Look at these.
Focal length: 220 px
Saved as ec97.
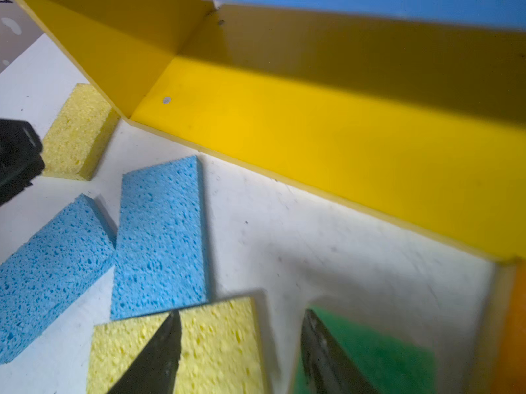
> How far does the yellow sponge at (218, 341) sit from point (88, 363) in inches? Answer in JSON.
{"answer_in": 4.3}
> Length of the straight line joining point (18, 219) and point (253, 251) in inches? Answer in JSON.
{"answer_in": 10.1}
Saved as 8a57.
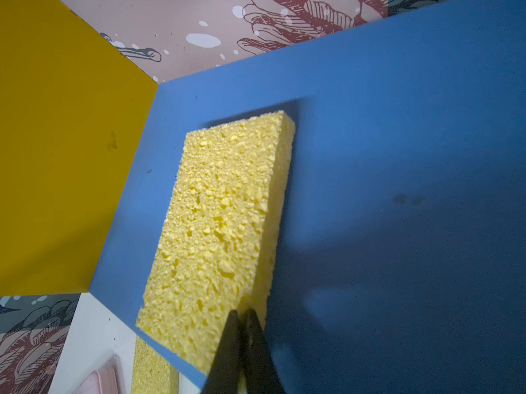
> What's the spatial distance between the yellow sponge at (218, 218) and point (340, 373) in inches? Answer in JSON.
{"answer_in": 3.2}
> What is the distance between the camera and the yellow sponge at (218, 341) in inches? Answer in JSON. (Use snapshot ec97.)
{"answer_in": 5.7}
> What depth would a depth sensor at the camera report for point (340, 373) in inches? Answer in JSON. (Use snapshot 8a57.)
{"answer_in": 3.6}
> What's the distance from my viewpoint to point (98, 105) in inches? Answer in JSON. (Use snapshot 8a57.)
{"answer_in": 6.9}
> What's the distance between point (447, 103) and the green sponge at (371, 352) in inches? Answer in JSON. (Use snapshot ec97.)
{"answer_in": 7.4}
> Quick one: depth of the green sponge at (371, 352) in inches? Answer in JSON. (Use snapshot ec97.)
{"answer_in": 5.2}
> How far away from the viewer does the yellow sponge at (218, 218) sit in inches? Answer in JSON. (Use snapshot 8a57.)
{"answer_in": 4.5}
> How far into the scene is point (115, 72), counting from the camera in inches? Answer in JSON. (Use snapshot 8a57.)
{"answer_in": 7.3}
